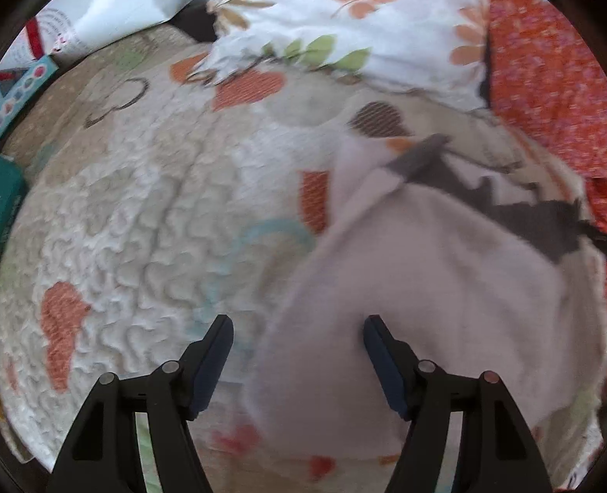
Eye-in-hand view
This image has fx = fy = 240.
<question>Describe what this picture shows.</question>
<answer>Two black gripper fingers reach over a pale pink piece of fabric with a grey patterned edge, lying on a light quilted cover with other fabrics and items around the edges.</answer>
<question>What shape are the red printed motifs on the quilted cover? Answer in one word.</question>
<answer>Heart</answer>
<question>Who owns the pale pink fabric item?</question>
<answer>The photo doesn't show who owns it, so I can't tell.</answer>
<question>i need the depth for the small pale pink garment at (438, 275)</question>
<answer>The z-distance from the camera to the small pale pink garment at (438, 275) is 14.3cm.</answer>
